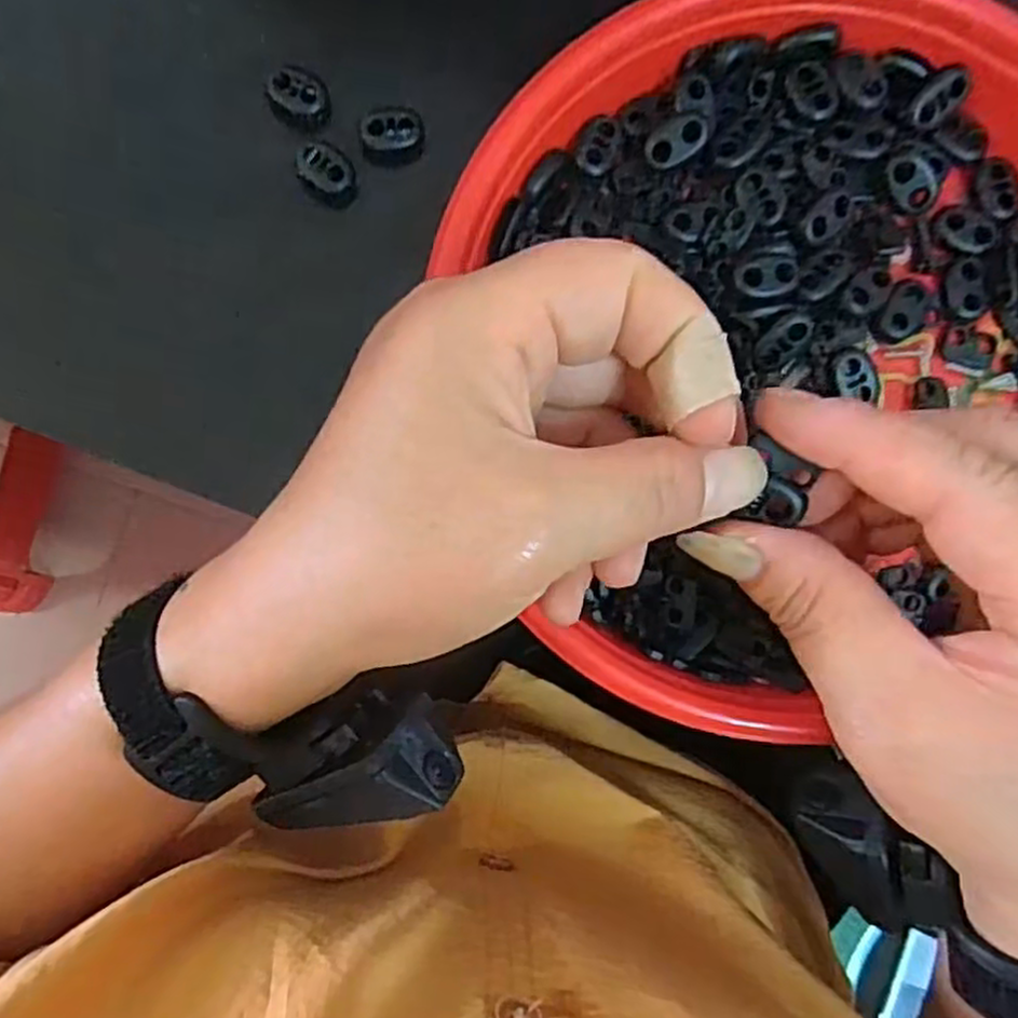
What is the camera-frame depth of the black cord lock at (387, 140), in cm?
27.8
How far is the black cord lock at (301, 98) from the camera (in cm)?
27.7
